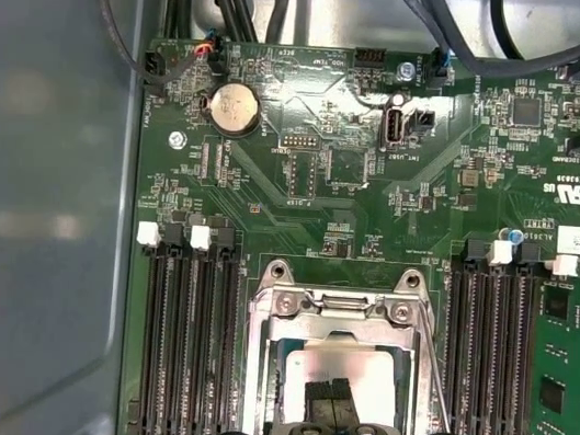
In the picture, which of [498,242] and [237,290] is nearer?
[498,242]

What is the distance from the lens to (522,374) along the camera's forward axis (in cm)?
16.9

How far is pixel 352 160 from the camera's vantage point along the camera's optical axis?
0.598ft

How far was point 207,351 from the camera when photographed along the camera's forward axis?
178 mm

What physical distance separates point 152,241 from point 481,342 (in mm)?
136

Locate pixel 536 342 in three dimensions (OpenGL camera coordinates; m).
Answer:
(0.098, -0.049, -0.167)

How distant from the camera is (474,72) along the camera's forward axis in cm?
16.8

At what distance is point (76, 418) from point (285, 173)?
0.12m

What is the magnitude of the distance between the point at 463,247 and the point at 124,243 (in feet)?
0.46

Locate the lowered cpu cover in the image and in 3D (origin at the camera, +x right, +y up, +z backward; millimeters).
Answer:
(338, 308), at (19, -37, -174)

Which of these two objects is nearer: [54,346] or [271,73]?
[54,346]

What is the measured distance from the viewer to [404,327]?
17.1 centimetres

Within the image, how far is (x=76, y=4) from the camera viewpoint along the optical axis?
13.7 centimetres

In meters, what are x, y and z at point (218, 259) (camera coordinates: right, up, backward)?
(-0.029, -0.017, -0.179)

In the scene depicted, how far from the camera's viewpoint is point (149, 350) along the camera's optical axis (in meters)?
0.18

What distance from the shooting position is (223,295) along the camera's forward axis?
0.18m

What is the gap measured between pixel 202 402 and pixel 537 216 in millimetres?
159
